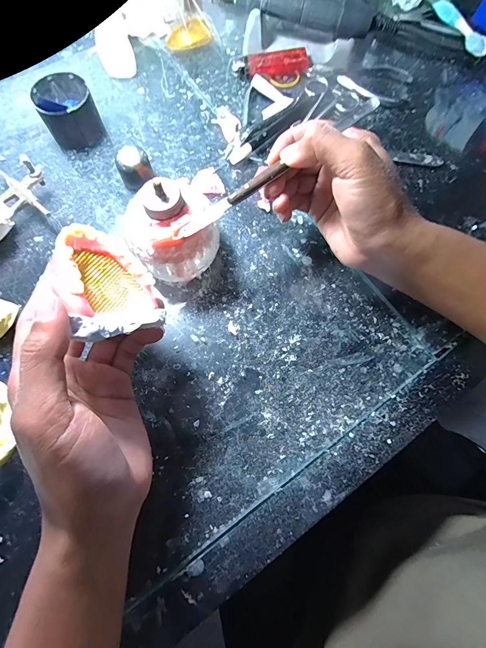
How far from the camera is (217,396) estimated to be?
248mm

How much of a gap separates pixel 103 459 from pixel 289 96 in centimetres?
38.2

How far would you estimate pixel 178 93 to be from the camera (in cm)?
34.8

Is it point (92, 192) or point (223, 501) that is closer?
point (223, 501)

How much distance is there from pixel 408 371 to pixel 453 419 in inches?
37.57

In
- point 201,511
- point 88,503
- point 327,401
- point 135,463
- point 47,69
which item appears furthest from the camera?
point 47,69

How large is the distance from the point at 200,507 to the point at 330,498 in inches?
3.69

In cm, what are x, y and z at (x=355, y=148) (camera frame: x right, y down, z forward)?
(6.8, -10.6, 19.2)

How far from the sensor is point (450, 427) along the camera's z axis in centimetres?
100.2

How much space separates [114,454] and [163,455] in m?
0.084

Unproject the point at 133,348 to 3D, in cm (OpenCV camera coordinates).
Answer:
(-7.5, 1.7, 21.8)

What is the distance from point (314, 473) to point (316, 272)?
0.165 meters

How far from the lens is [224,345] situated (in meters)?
0.262

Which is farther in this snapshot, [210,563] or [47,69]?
[47,69]

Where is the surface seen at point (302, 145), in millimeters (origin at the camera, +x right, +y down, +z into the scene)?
(38, -114, 204)

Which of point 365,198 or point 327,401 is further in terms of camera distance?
point 327,401

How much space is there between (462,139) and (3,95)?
56.6 centimetres

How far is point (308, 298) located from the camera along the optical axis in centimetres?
27.8

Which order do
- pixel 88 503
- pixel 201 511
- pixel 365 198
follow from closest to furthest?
pixel 88 503, pixel 365 198, pixel 201 511

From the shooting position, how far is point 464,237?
0.219 meters

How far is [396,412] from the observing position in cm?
25.0

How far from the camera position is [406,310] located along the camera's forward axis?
0.905ft

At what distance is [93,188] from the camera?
306 millimetres
